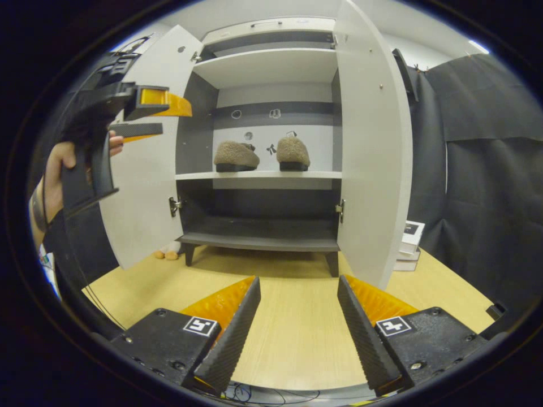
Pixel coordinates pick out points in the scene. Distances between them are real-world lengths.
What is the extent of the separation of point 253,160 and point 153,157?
28.3 centimetres

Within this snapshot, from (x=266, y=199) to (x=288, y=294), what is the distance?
0.42 m

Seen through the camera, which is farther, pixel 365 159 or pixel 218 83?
pixel 218 83

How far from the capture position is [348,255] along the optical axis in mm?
340

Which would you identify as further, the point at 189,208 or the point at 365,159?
the point at 189,208

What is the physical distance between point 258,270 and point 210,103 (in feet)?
2.41

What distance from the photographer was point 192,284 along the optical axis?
0.44 m

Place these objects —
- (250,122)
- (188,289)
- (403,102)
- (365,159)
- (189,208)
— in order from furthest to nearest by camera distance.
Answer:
(250,122) > (189,208) > (188,289) > (365,159) > (403,102)

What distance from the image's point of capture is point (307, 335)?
0.26 meters

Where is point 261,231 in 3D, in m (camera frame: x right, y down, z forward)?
(-0.033, 0.096, 0.544)

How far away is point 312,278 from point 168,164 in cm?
54.8

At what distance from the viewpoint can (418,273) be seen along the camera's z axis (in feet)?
1.30

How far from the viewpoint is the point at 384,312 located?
7.3 cm

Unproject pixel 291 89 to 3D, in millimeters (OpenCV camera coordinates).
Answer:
(60, -527, 594)

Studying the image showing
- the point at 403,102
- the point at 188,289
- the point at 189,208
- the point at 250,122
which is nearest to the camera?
the point at 403,102

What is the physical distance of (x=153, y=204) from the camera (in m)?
0.39

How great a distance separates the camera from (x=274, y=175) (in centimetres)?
41.9

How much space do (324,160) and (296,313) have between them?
0.58m

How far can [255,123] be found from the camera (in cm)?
65.6

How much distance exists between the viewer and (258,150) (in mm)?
681

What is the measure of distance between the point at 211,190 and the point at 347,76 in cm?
65.9

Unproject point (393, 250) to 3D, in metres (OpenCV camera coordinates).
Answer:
(0.146, 0.065, 0.174)
